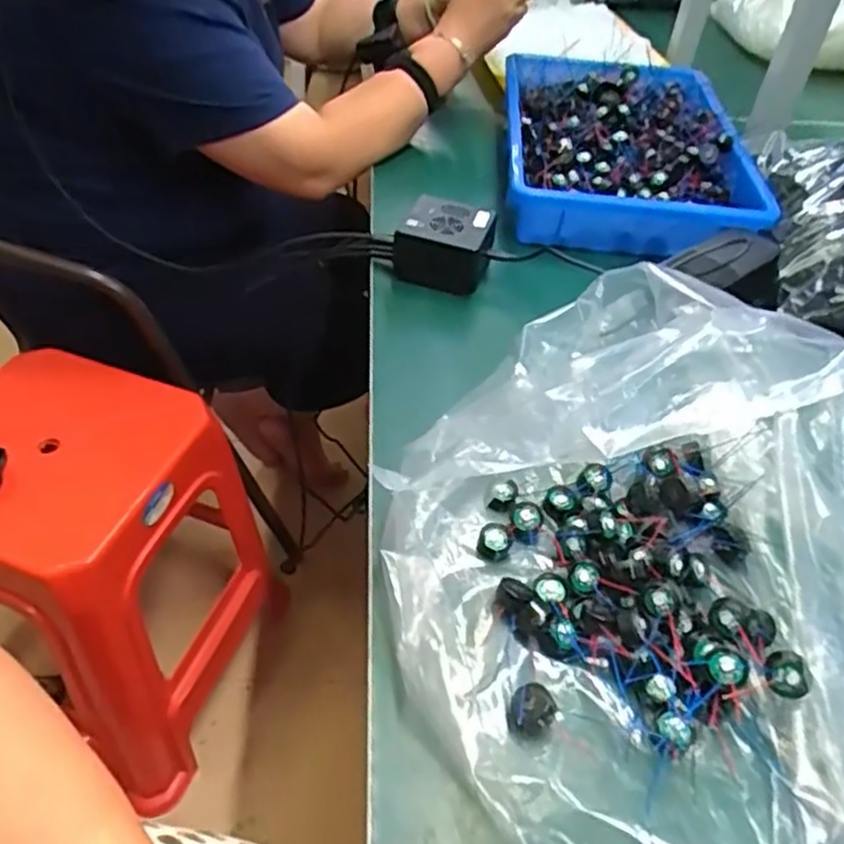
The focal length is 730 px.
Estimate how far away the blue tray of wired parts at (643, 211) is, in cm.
82.9
